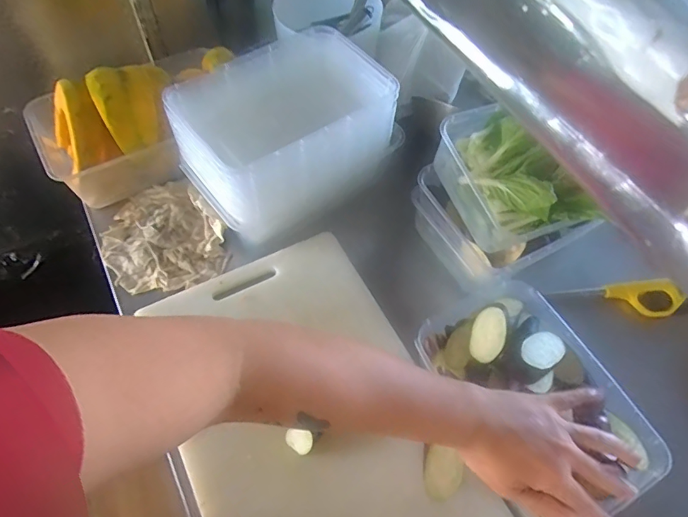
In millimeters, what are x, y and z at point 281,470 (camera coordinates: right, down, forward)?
(-59, 199, 455)

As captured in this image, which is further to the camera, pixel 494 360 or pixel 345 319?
pixel 345 319

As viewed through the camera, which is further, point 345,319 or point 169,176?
point 169,176

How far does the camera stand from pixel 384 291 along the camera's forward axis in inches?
29.61

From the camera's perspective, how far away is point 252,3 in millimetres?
843

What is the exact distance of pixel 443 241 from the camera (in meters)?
0.555

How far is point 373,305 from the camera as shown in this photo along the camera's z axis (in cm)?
52.9

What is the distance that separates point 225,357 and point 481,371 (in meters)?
0.268

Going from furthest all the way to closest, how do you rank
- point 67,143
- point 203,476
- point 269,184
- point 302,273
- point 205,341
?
point 67,143 → point 302,273 → point 269,184 → point 203,476 → point 205,341

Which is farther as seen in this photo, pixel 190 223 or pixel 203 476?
pixel 190 223

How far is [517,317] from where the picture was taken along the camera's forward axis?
0.508 m

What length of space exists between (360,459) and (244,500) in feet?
0.369

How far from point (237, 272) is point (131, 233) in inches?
5.93

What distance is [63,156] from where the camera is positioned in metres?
0.636

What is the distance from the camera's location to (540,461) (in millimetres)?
374

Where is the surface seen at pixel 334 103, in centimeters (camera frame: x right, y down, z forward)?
(-1.1, -19.1, 59.6)

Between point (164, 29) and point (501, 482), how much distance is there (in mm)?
714

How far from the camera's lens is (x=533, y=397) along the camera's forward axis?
421mm

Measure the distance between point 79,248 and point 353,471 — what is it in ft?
2.408

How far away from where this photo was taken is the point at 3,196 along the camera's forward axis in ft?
2.671

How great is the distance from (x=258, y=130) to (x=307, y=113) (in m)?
0.066

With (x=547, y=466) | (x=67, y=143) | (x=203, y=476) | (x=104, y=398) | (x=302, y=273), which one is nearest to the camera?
(x=104, y=398)

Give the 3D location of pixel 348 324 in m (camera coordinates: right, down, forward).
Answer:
(0.005, 0.071, 0.521)
